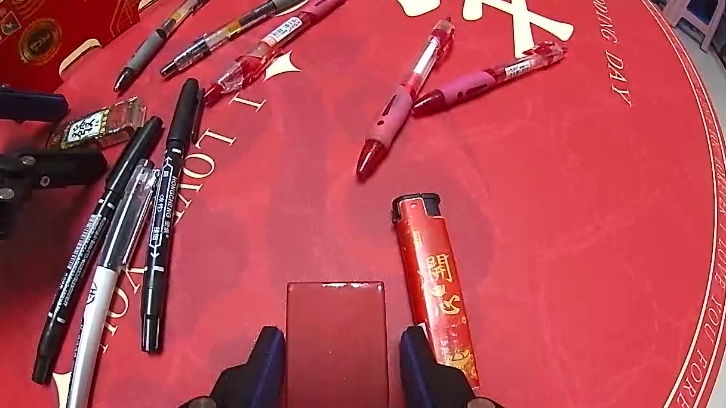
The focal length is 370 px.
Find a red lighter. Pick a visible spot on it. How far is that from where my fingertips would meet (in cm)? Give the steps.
Where the fingertips would meet: at (345, 343), depth ≈ 12.9 cm
Red lighter: at (433, 286), depth ≈ 12.7 cm
Forward = object depth - fingertip depth = 12.7 - 12.9 = -0.2 cm
Right of the fingertips ≈ 3.1 cm
Down from the fingertips ≈ -2.1 cm
Straight-line distance = sqrt(forward^2 + right^2 + down^2) = sqrt((-0.2)^2 + 3.1^2 + (-2.1)^2) = 3.7 cm
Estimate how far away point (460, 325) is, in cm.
12.1
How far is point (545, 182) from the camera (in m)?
0.156
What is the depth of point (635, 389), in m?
0.115
